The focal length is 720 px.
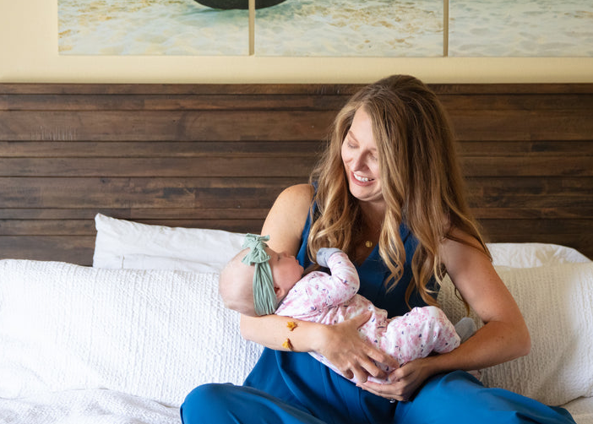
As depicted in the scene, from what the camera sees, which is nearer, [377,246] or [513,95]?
[377,246]

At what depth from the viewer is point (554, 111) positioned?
231 centimetres

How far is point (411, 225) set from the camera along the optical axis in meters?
1.70

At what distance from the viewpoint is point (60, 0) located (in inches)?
95.9

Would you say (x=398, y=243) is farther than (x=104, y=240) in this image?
No

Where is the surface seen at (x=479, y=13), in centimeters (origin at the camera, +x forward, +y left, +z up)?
(240, -61, 66)

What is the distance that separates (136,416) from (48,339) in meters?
0.40

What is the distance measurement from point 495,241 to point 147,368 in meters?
1.18

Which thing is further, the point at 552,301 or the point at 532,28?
the point at 532,28

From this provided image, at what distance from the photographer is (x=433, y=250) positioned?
1.67 metres

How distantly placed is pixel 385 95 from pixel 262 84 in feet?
2.38

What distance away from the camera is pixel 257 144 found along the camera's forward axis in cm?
237

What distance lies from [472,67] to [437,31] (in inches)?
6.5

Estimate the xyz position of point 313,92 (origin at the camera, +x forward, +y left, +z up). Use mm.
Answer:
(2343, -57, 385)

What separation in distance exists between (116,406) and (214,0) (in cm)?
138

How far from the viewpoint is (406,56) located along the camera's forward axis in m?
2.42

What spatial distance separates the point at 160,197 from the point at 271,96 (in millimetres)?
485

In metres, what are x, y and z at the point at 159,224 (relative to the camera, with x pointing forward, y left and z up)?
(2.38, 0.44, -0.04)

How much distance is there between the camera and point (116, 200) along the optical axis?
238cm

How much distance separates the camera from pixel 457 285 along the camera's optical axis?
5.67 feet

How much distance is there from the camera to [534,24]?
2384mm
